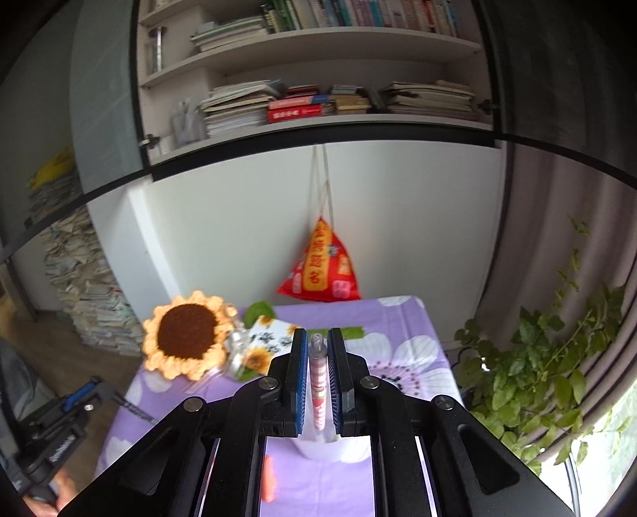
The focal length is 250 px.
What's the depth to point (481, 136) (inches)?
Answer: 19.8 inches
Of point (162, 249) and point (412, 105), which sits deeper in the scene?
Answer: point (162, 249)
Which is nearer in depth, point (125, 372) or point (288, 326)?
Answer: point (288, 326)
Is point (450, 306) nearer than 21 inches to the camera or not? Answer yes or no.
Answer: no
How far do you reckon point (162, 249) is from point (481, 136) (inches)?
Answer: 40.4 inches
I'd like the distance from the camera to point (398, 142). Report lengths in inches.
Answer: 20.3 inches
